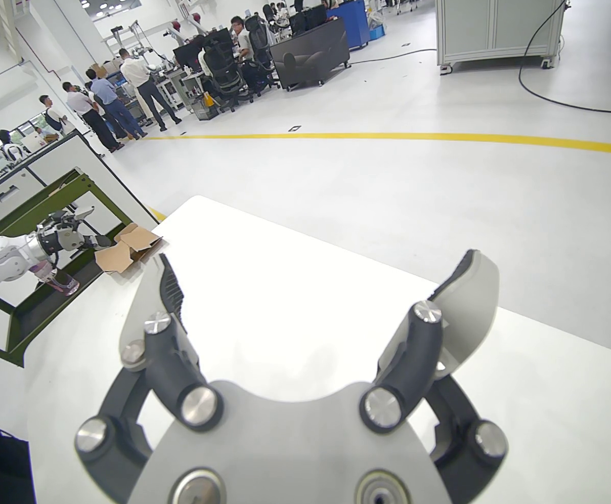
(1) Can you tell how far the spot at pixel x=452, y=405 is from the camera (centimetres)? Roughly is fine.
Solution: About 7 centimetres from the camera.
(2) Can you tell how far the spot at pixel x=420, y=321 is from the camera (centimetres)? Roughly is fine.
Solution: About 7 centimetres from the camera.
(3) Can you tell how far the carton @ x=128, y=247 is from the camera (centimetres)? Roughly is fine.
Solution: About 59 centimetres from the camera.
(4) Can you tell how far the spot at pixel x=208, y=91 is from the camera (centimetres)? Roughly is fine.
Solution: About 332 centimetres from the camera.
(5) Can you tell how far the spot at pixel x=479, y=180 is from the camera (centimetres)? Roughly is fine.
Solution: About 124 centimetres from the camera.
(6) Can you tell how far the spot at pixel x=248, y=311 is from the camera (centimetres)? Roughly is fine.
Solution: About 40 centimetres from the camera.
